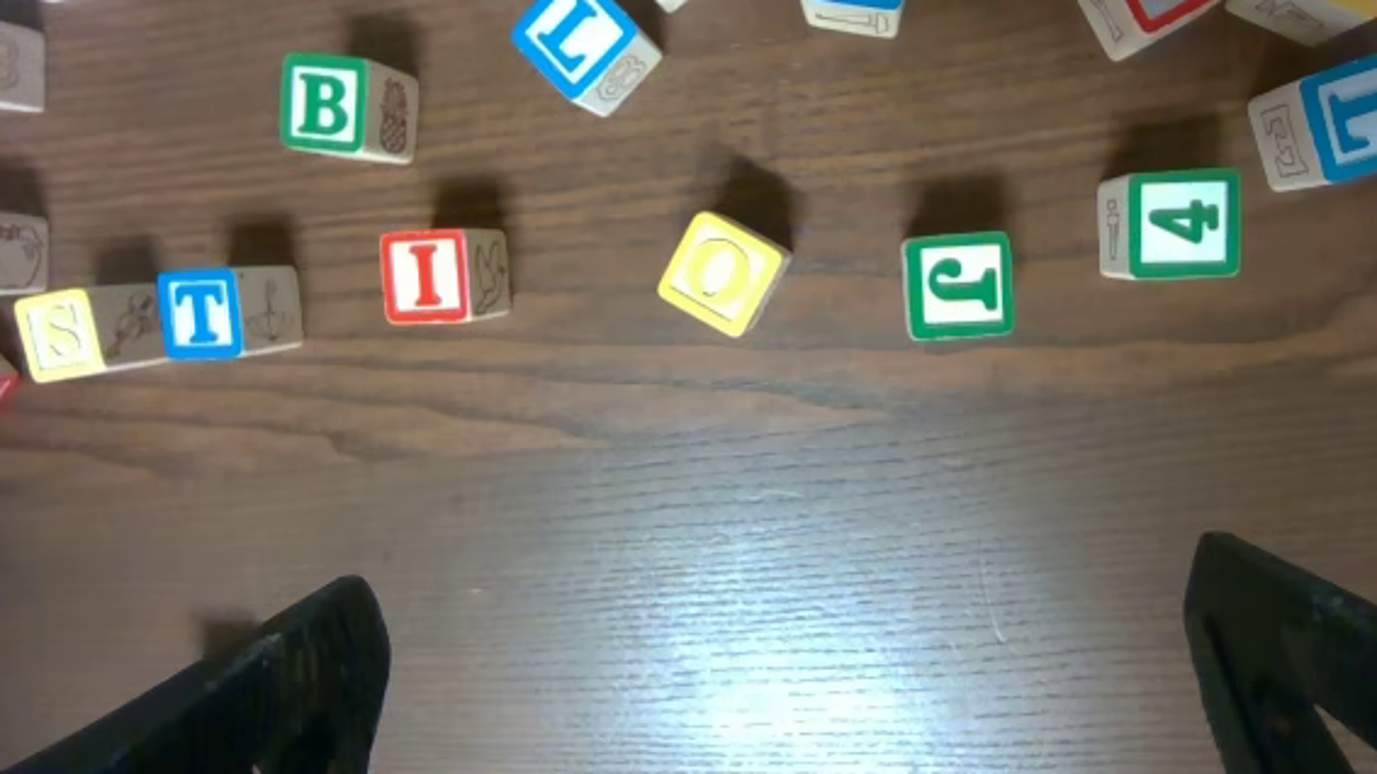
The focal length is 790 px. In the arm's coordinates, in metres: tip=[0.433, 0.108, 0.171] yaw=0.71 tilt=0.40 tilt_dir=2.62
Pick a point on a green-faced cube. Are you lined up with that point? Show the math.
Green-faced cube: pixel (1171, 217)
Going straight down, the gripper lands at: (834, 412)
Offset right in the image ~ 0.096 m
Offset up in the image ~ 0.063 m
Image right, in the arm's axes = (cos(yaw), sin(yaw)) = (cos(0.71), sin(0.71)) = (0.758, 0.652)
Image up, in the arm's axes = (-sin(yaw), cos(yaw)) = (-0.652, 0.758)
Move = offset right * image right + offset up * image up = 0.096 * (0.758, 0.652) + 0.063 * (-0.652, 0.758) = (0.032, 0.110) m
Target = tip + move = (0.433, 0.108) + (0.032, 0.110) = (0.465, 0.218) m
Distance to move = sqrt(0.032**2 + 0.110**2) = 0.115 m
Lined up (within 0.02 m)? 0.115 >= 0.02, so no
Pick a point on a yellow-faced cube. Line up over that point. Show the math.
Yellow-faced cube: pixel (728, 264)
Going straight down, the gripper lands at: (834, 412)
Offset right in the image ~ -0.031 m
Offset up in the image ~ 0.049 m
Image right, in the arm's axes = (cos(yaw), sin(yaw)) = (cos(0.71), sin(0.71)) = (0.758, 0.652)
Image up, in the arm's axes = (-sin(yaw), cos(yaw)) = (-0.652, 0.758)
Move = offset right * image right + offset up * image up = -0.031 * (0.758, 0.652) + 0.049 * (-0.652, 0.758) = (-0.055, 0.017) m
Target = tip + move = (0.433, 0.108) + (-0.055, 0.017) = (0.378, 0.125) m
Distance to move = sqrt((-0.055)**2 + 0.017**2) = 0.058 m
Lined up already (within 0.02 m)? 0.058 >= 0.02, so no
